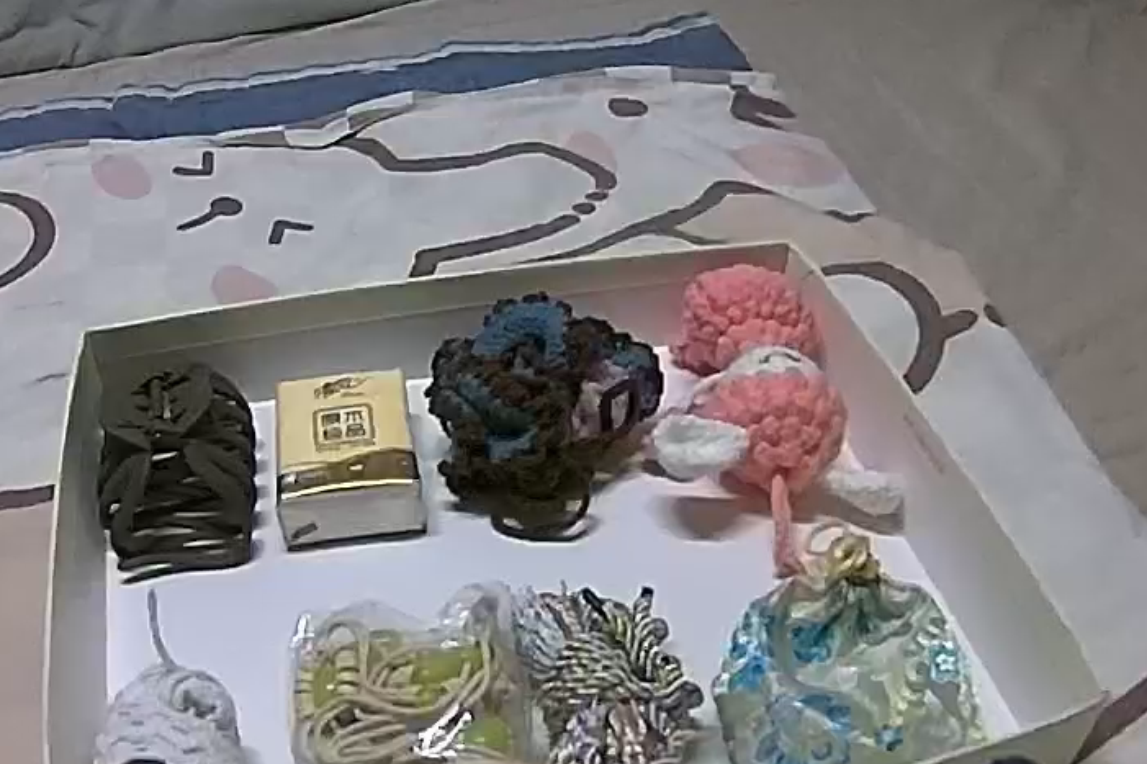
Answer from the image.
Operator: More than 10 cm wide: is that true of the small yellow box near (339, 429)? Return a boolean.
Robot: false
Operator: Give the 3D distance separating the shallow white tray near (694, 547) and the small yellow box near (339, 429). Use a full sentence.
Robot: A straight line from the shallow white tray near (694, 547) to the small yellow box near (339, 429) would be 14.5 cm long.
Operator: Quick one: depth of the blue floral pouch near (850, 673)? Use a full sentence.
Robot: The estimated depth of the blue floral pouch near (850, 673) from the camera is 39.6 cm.
